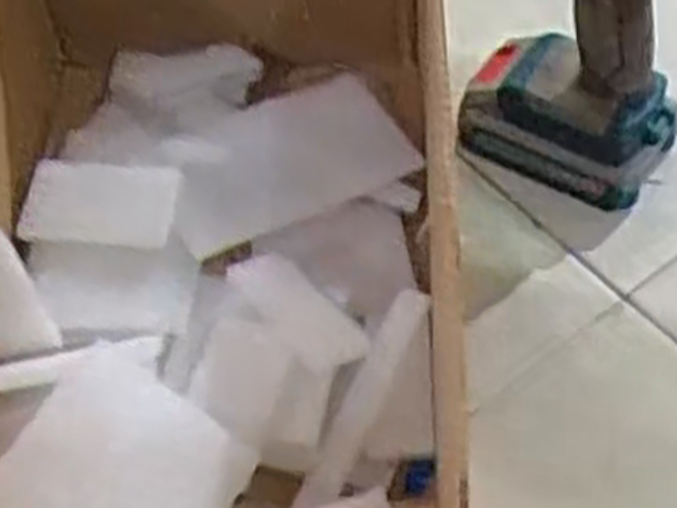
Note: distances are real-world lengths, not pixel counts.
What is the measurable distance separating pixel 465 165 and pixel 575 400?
0.525ft

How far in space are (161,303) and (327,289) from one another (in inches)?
3.08

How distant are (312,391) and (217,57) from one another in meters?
0.231

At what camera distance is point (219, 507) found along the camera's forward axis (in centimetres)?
49.6

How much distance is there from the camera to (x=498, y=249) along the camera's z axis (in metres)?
0.635

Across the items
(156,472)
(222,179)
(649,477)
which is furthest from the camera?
(222,179)

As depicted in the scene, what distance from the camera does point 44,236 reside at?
0.595 meters

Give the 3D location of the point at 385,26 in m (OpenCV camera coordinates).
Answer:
(0.028, -0.134, 0.700)

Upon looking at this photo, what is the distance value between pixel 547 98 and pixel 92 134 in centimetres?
24.7

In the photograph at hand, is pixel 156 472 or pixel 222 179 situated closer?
pixel 156 472

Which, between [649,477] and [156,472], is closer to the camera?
[156,472]

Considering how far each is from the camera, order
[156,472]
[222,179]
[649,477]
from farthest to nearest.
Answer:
1. [222,179]
2. [649,477]
3. [156,472]

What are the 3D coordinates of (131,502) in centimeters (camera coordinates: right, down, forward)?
(-8.1, 9.8, 48.1)

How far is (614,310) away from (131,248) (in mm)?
245

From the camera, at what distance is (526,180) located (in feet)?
2.151

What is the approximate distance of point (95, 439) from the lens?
487 mm

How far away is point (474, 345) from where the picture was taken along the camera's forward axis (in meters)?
0.596

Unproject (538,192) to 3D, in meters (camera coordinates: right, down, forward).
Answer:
(0.111, -0.034, 0.653)

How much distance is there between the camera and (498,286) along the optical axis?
626 millimetres

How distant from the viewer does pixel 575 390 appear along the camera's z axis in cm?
58.2

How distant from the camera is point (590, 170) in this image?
0.637 m

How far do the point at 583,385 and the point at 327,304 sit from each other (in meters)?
0.135
